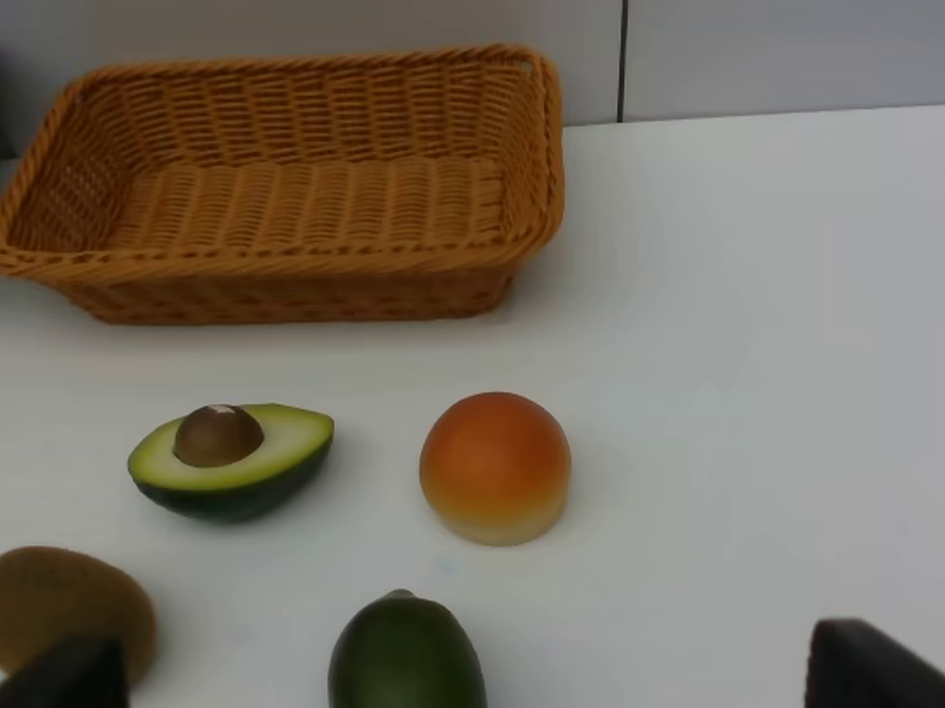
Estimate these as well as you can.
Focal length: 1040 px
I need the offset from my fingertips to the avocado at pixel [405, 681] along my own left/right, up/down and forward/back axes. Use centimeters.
0.9 cm to the left, 14.7 cm down, 19.2 cm forward
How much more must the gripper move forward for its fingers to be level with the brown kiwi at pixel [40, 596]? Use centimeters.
24.6 cm
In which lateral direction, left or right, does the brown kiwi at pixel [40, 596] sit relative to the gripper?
left
